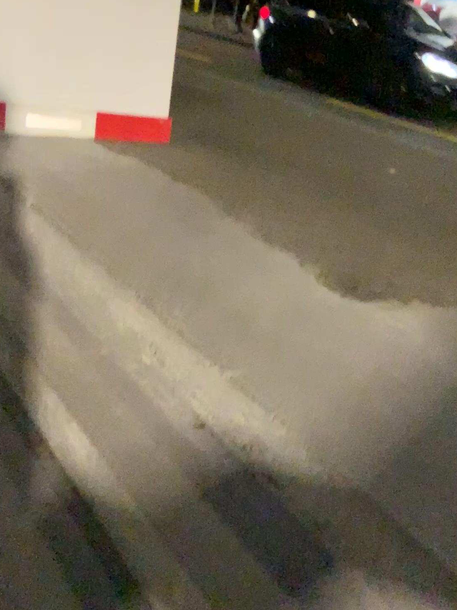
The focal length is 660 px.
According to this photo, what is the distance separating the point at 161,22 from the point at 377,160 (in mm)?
1632

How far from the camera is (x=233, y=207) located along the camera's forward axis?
109 inches

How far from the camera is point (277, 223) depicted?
2670 millimetres

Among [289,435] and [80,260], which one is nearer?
[289,435]

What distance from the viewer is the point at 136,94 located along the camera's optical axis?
378 cm

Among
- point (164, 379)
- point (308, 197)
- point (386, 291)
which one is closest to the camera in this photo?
point (164, 379)

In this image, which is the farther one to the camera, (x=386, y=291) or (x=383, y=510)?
(x=386, y=291)

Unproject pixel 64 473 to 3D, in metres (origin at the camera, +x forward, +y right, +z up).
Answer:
(1.61, -0.40, -0.41)

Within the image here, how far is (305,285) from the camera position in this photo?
6.81 ft

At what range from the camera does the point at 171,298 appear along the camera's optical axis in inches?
75.6

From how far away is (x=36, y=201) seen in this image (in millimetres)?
2583

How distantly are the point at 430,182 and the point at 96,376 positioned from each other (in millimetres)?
3062

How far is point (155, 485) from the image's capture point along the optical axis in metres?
1.40

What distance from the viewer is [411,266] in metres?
2.45

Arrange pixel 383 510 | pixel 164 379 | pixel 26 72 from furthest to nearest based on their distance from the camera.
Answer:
1. pixel 26 72
2. pixel 164 379
3. pixel 383 510

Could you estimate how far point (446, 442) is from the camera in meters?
1.40

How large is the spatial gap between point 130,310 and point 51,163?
122 cm

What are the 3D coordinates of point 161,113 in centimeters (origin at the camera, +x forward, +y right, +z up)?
(390, -39, 112)

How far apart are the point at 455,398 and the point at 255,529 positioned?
610mm

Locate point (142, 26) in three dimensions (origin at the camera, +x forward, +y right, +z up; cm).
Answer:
(365, -47, 153)

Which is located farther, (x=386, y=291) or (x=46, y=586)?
(x=386, y=291)

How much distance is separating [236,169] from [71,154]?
849mm

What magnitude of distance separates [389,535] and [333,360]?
561 mm
